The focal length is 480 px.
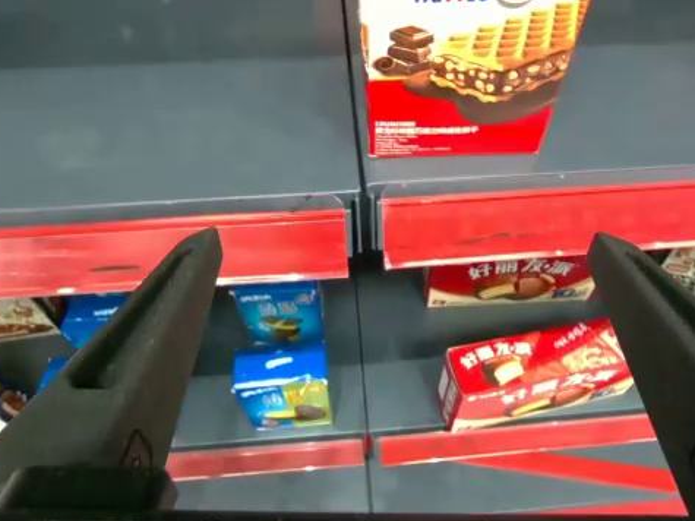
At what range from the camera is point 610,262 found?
10.9 cm

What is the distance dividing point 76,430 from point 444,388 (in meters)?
0.520

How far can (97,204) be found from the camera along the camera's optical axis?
0.851 feet

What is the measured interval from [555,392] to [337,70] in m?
0.416

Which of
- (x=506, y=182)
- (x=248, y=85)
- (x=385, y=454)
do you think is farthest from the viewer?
(x=385, y=454)

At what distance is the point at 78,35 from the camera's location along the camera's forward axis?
1.203 ft

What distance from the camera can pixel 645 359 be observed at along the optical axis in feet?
0.312

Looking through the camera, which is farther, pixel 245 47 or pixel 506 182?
pixel 245 47

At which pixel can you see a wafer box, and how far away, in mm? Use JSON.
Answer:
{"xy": [473, 63], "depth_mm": 213}

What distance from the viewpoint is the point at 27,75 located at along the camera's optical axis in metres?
0.338

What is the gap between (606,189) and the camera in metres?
0.247

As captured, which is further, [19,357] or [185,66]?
[19,357]

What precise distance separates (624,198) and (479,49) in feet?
0.383

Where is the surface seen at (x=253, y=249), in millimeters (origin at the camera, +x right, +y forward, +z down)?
(-50, 261, -6)

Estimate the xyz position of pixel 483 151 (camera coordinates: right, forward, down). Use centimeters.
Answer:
(7.4, 25.4, -5.9)

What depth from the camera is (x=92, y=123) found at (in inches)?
11.83

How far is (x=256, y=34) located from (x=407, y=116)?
0.178m

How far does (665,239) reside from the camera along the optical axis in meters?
0.258
